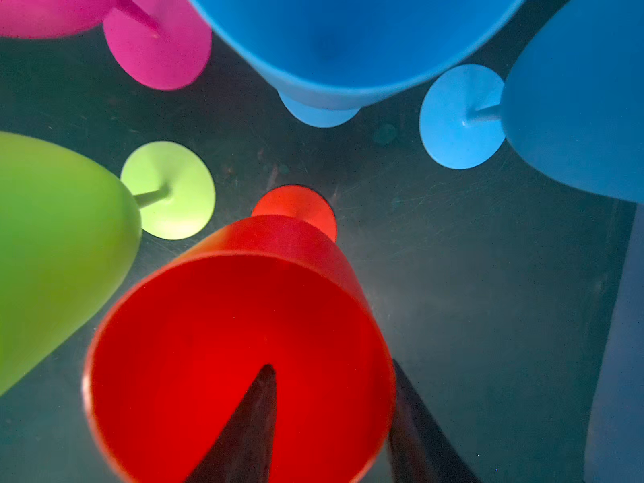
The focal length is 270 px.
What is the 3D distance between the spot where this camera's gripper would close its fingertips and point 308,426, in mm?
35

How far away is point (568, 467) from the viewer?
331 mm

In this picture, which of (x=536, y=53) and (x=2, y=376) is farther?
(x=536, y=53)

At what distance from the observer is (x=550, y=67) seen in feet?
0.30

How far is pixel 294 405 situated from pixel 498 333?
237 mm

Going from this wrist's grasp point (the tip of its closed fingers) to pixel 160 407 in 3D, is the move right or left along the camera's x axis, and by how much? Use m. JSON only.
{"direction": "left", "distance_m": 0.057}

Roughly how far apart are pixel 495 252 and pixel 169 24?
1.034 feet

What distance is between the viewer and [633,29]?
0.07 meters

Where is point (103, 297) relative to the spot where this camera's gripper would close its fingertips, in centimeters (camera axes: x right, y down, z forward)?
(-8.9, -2.2, 1.5)

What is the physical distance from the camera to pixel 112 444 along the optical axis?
80 mm

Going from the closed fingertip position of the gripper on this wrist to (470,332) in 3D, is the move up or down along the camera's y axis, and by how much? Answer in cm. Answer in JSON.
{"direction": "down", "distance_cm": 3.9}

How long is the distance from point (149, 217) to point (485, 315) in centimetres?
31.8

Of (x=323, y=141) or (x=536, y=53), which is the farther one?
(x=323, y=141)

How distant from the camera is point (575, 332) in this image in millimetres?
277

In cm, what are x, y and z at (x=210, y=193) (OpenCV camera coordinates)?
(-9.2, -3.8, 22.2)

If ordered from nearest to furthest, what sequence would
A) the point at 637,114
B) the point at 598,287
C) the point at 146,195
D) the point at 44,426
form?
1. the point at 637,114
2. the point at 146,195
3. the point at 598,287
4. the point at 44,426

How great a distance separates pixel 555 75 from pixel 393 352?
9.56 inches

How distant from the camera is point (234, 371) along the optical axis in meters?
0.14

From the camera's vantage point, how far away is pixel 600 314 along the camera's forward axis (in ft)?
0.89

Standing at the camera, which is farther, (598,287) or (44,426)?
(44,426)

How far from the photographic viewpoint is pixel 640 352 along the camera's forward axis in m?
0.29

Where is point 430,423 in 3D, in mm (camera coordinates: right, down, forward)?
(27, 42, 70)

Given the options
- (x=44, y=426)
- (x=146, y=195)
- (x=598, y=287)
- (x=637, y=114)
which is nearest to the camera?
(x=637, y=114)

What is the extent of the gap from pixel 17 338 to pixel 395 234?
223 mm

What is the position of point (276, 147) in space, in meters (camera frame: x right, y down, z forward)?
(-0.037, -0.072, 0.214)

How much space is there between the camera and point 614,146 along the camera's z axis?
3.15 inches

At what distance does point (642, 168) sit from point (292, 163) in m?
0.19
